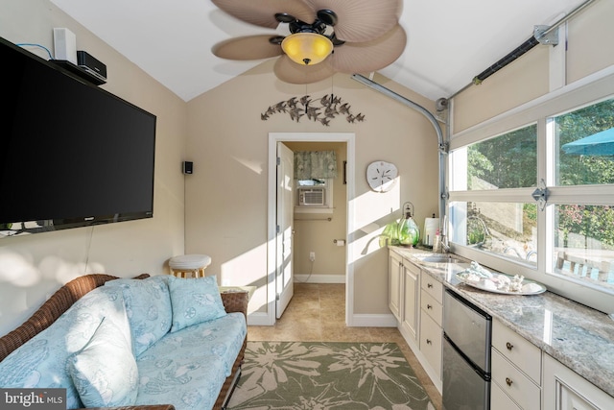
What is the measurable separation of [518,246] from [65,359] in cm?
267

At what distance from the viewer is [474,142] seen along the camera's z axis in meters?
2.70

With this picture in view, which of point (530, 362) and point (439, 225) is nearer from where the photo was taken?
point (530, 362)

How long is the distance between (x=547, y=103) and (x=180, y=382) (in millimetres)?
2560

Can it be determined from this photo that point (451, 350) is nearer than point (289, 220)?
Yes

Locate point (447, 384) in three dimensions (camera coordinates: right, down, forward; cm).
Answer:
(87, 111, 192)

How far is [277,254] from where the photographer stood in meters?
3.43

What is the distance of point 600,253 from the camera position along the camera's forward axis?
5.20ft

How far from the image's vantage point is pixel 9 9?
142cm

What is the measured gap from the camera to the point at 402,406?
2.06 m

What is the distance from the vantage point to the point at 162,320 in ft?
6.61

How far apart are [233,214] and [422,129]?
88.1 inches

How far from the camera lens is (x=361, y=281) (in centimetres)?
336

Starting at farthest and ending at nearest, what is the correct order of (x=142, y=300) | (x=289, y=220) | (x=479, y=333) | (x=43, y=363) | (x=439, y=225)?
(x=289, y=220), (x=439, y=225), (x=142, y=300), (x=479, y=333), (x=43, y=363)

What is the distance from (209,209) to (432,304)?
2.36m

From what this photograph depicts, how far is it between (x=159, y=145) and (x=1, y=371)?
2.02 m

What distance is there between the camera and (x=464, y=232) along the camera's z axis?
9.75ft

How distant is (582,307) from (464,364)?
65cm

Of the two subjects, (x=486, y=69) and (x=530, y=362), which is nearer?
(x=530, y=362)

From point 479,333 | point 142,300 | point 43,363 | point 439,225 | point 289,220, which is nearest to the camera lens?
point 43,363

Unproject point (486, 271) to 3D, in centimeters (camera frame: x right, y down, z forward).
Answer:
(118, 43, 203)

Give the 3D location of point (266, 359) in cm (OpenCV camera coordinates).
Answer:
(-35, 133, 266)

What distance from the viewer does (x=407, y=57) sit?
108 inches
